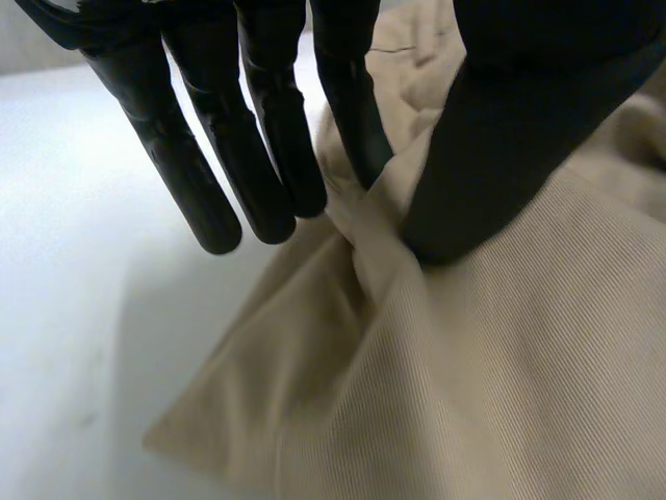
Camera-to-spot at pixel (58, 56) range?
I'd say 56 centimetres.
